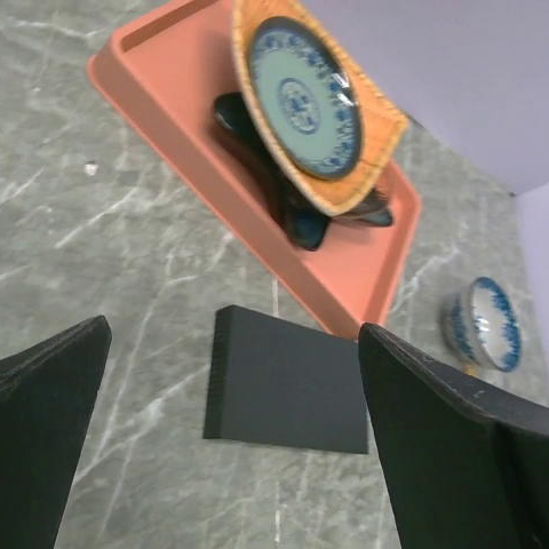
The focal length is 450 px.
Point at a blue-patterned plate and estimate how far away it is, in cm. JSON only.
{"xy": [302, 90], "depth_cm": 41.4}
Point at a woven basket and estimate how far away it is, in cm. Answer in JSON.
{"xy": [383, 125], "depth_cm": 45.9}
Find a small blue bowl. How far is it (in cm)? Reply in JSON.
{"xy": [483, 302], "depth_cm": 59.1}
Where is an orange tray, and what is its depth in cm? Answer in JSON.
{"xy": [162, 68], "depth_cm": 38.1}
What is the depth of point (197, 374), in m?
0.341
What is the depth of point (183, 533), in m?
0.302
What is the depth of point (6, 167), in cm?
29.5
